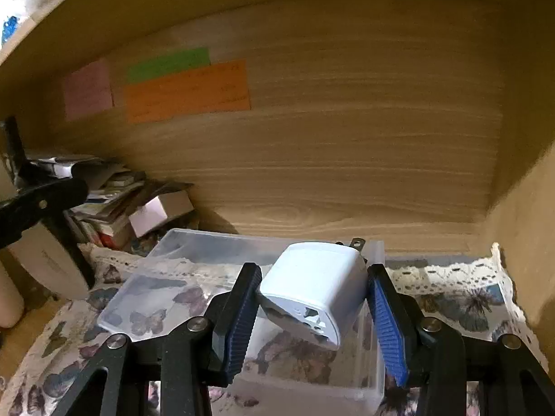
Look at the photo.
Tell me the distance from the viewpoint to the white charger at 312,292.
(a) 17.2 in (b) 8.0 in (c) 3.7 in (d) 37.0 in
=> (c)
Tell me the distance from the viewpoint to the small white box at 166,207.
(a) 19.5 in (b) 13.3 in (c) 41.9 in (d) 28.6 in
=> (b)
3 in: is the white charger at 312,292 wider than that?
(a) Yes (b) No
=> (b)
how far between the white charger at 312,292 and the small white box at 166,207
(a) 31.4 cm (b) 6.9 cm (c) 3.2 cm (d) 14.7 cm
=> (a)
